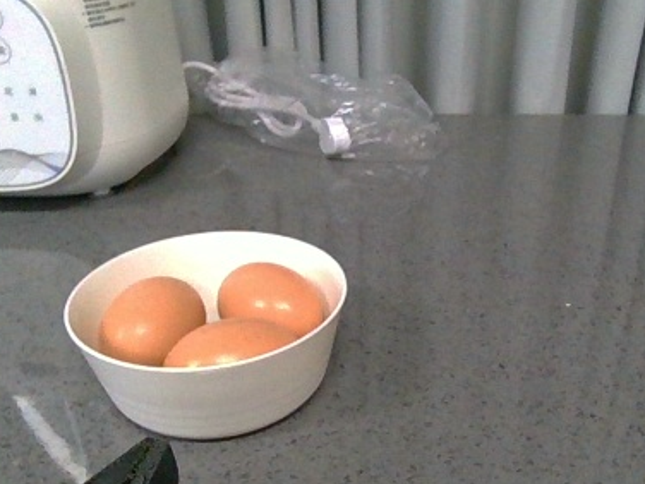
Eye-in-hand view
I'm about to grab the white bowl. How wide is it (centimetres)? Number only. Answer: 10.3
How far is the white bowl from me, looking through this camera (centimetres)? Number only. Answer: 25.7
